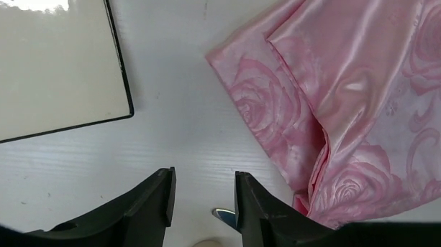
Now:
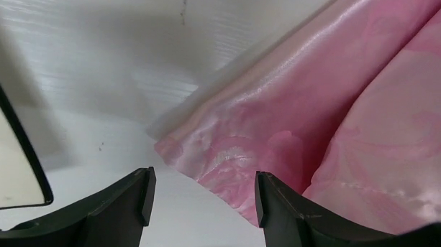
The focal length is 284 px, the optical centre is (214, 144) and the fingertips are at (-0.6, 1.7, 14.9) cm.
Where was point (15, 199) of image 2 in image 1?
[113, 113]
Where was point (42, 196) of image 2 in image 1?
[128, 108]
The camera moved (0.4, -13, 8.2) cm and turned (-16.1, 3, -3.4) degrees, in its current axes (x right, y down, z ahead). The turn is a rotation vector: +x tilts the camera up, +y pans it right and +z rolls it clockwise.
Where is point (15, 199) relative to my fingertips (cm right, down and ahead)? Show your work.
Same point in image 1: (113, 113)
Lens distortion: small
Corrected for the turn = (113, 113) rotated by (16.1, -3, 3.4) degrees = (92, 18)
Shift in y = 18 - 199 = -181 px
Pixels from centre = 18 - 144 = -126 px
Depth = (focal length * move down - pixels from centre * move ahead) / shift = (284 * (-13) - (-126) * 8.2) / (-181) = (-3692 - (-1033.2)) / (-181) = -2658.8 / (-181) = 14.7 cm
Right of the camera ~ -10.5 cm
Down from the camera ~ 2.9 cm
From the fingertips = (right, down, depth) - fingertips = (-10.5, 2.9, 14.7) - (-0.6, 1.7, 14.9) = (-9.9, 1.2, -0.2) cm
Between the fingers? no
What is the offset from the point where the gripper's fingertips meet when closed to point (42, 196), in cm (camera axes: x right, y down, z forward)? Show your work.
Same point in image 1: (128, 108)
Lens distortion: small
Corrected for the turn = (128, 108) rotated by (16.1, -3, 3.4) degrees = (108, 14)
Shift in y = 14 - 196 = -182 px
Pixels from centre = 14 - 144 = -130 px
Depth = (focal length * move down - pixels from centre * move ahead) / shift = (284 * (-13) - (-130) * 8.2) / (-182) = (-3692 - (-1066)) / (-182) = -2626 / (-182) = 14.4 cm
Right of the camera ~ -8.9 cm
Down from the camera ~ 2.7 cm
From the fingertips = (right, down, depth) - fingertips = (-8.9, 2.7, 14.4) - (-0.6, 1.7, 14.9) = (-8.3, 1.0, -0.5) cm
Between the fingers? no
